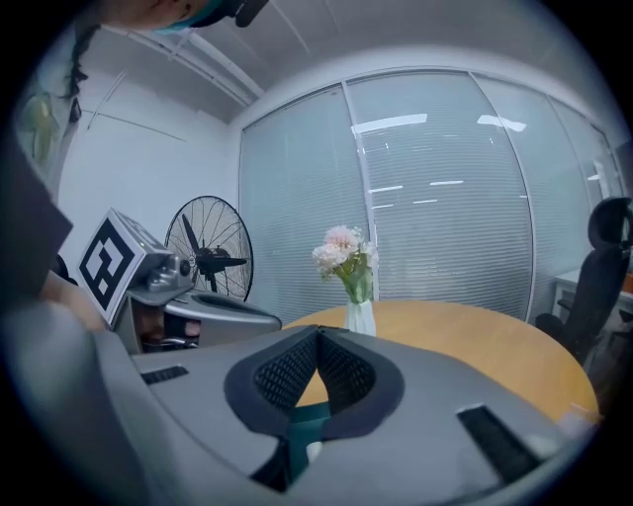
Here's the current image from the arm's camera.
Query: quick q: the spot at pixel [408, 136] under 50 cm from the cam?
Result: no
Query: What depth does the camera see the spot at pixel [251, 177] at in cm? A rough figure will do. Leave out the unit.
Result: 123
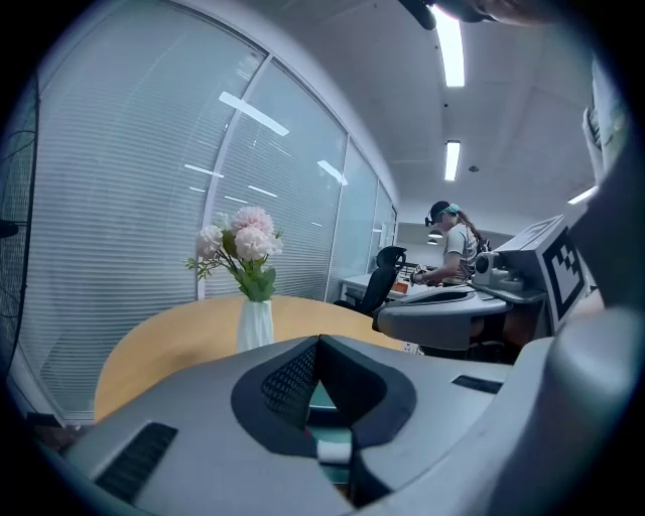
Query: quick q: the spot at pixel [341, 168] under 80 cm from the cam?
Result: no
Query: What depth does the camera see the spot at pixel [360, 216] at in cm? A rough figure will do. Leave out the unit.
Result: 203
